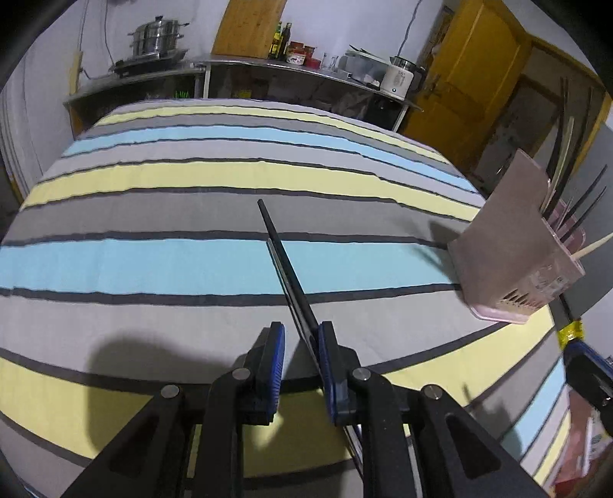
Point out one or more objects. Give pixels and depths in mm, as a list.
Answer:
- black chopstick (282, 253): 161 mm

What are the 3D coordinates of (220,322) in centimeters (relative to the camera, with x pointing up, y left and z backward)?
(-3.1, 4.6, -12.3)

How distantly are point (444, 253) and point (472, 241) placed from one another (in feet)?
0.111

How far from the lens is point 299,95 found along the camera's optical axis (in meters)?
1.123

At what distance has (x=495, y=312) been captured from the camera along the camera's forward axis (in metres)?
0.175

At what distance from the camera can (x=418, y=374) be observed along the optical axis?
13.1 cm

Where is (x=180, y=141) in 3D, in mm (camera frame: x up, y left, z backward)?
(146, 144, -218)

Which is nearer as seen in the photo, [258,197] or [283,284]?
[283,284]

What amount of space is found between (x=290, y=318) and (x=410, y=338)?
0.083m

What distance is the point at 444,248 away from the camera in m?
0.221

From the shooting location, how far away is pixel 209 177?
0.624ft

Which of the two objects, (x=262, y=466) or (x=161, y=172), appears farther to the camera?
(x=161, y=172)

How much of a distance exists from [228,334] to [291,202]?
0.122m

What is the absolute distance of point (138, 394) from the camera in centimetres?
8.6

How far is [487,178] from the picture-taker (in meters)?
2.578

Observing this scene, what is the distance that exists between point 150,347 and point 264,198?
14.3cm

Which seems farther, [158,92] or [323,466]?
[158,92]

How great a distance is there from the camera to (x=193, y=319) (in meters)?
0.119
